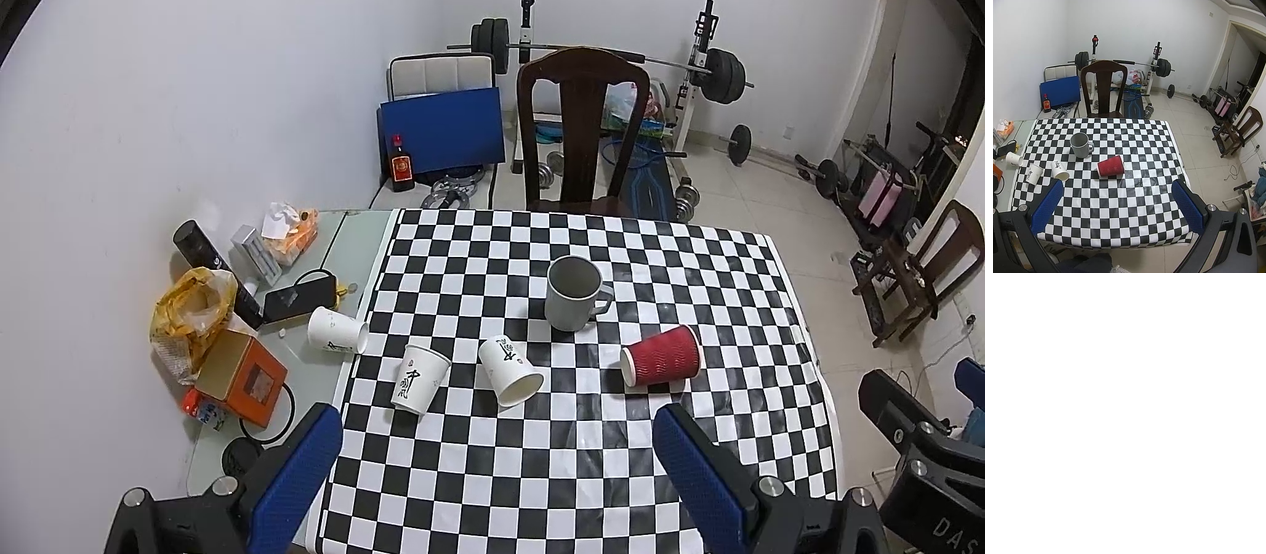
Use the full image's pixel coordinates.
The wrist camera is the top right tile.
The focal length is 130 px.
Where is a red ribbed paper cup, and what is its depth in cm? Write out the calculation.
Pixel: (1110, 165)
Opposite edges: (1097, 171), (1123, 163)
Apparent size = sqrt((1123 - 1097)**2 + (171 - 163)**2) = 27 px
Actual size ~ 11.2 cm
Distance from the camera = focal length * actual size / apparent size = 130 * 11.2 / 27 = 53.9 cm
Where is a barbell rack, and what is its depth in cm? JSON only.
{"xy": [1154, 65], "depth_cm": 175.9}
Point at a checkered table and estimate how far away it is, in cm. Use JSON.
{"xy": [1118, 206], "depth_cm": 49.1}
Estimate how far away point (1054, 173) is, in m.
0.49
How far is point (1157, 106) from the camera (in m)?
2.18
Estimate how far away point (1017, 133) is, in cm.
67.0
